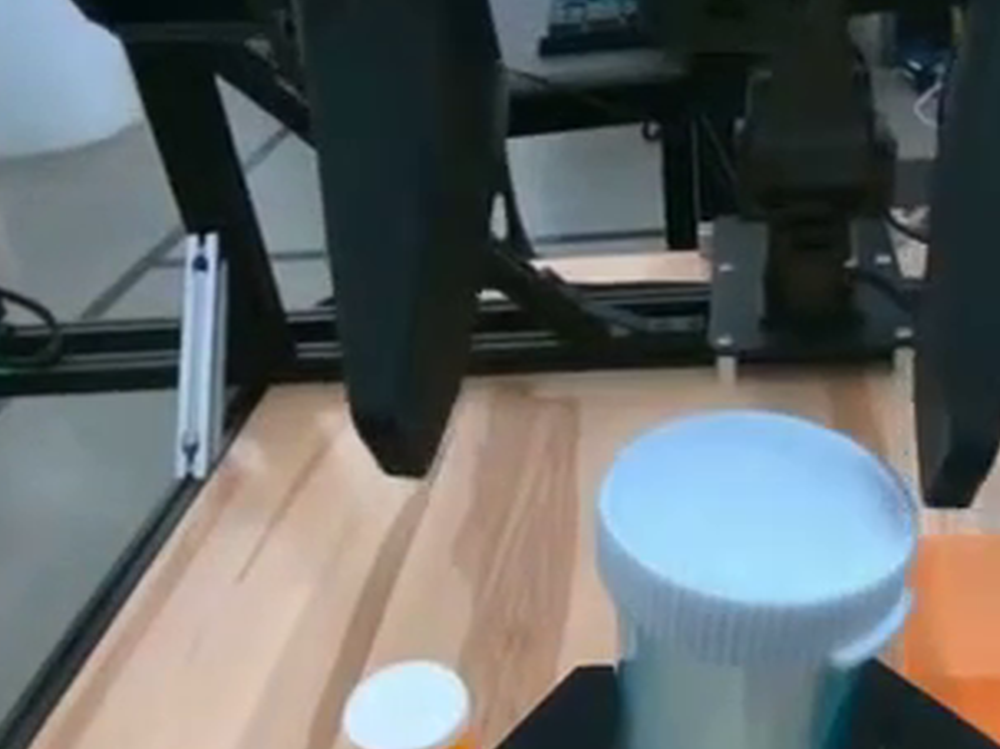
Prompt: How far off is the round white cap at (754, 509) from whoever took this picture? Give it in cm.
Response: 8.8 centimetres or so.

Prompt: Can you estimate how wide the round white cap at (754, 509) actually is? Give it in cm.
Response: roughly 2.5 centimetres

